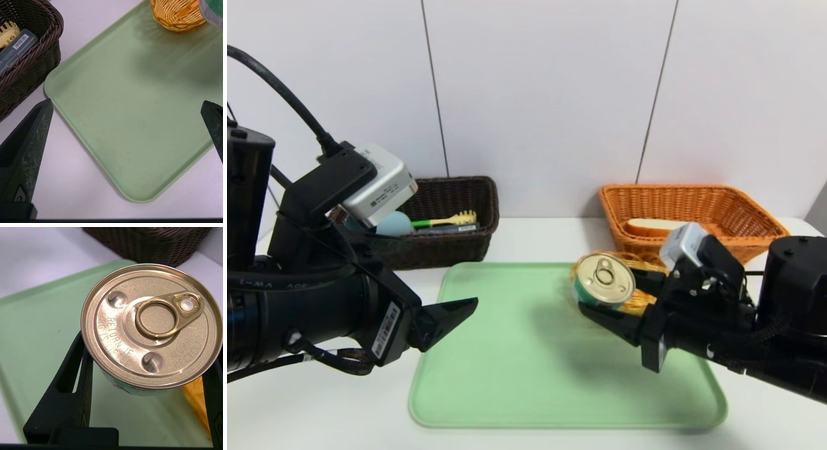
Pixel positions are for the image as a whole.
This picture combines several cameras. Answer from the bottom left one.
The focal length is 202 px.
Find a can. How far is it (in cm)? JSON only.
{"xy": [151, 324], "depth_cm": 9.5}
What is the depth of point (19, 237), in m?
0.417
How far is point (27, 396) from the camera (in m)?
0.215
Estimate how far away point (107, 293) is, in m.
0.102
